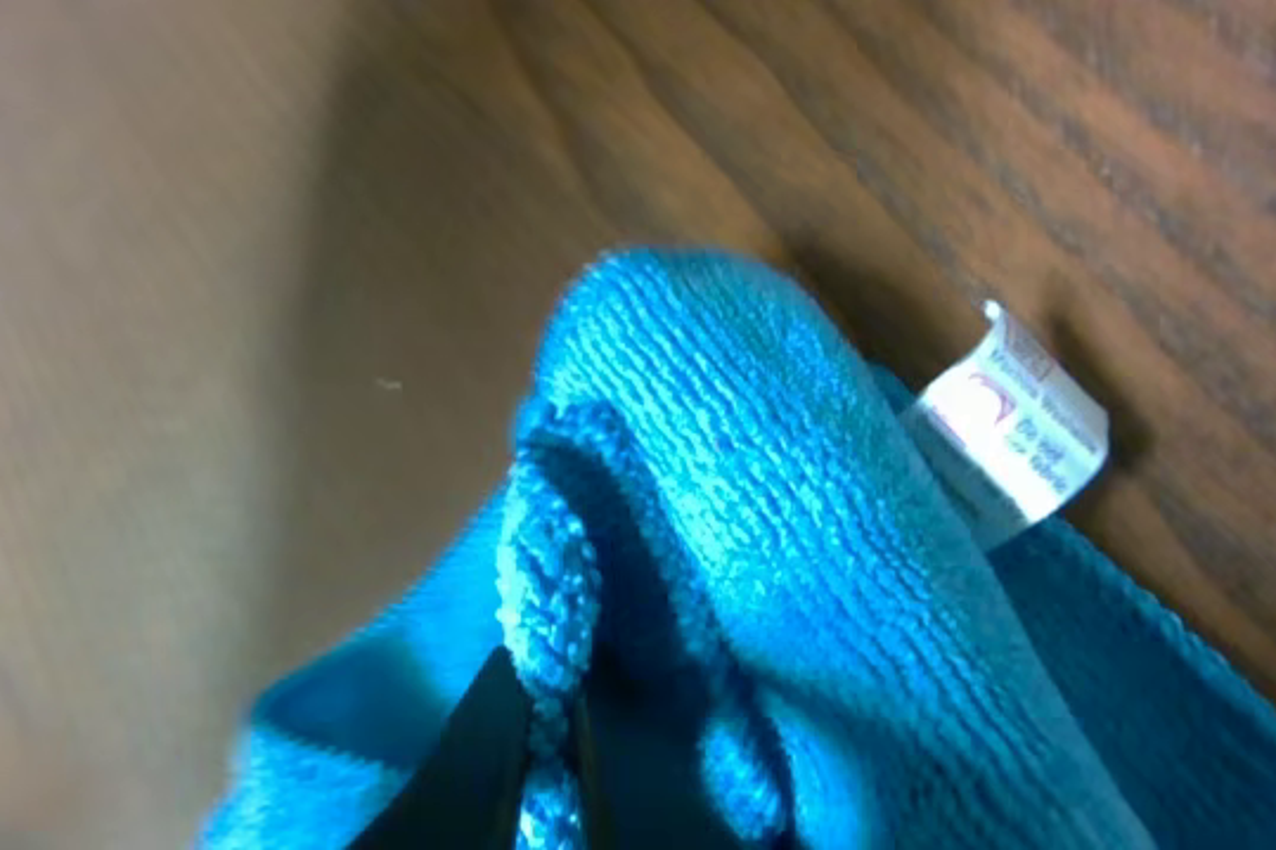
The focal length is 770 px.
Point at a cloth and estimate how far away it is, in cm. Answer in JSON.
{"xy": [945, 694], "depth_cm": 7.2}
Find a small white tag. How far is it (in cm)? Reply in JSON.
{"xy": [1004, 422], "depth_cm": 9.7}
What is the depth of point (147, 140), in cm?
19.4
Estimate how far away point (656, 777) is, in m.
0.062
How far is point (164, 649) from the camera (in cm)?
17.0
